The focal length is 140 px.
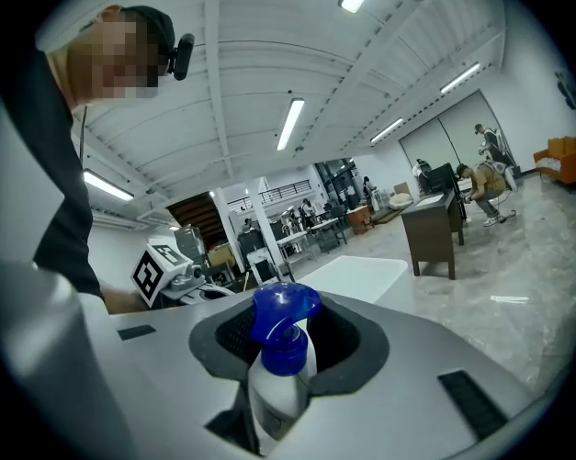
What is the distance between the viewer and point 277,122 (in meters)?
2.183

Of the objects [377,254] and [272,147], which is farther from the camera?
[272,147]

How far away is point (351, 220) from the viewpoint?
13.882 ft

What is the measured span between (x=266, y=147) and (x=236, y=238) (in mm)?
2486

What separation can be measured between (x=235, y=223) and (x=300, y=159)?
2.834 meters

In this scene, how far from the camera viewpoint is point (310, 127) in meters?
2.609

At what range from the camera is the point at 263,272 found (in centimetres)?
293.2

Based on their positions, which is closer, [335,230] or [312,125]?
[312,125]

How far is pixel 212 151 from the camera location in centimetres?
231.5

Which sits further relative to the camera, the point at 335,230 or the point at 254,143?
the point at 335,230

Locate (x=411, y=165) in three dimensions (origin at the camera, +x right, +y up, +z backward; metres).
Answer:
(4.025, 2.060, -3.371)

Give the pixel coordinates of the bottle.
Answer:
[276,387]

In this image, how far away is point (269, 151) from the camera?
3078mm

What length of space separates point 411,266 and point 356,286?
4.384ft

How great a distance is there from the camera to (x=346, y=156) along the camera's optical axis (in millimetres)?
4338

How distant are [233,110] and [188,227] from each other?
2.912m

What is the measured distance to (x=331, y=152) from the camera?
13.556 ft

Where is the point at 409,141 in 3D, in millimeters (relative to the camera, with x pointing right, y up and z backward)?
(3824, 2738, -3042)
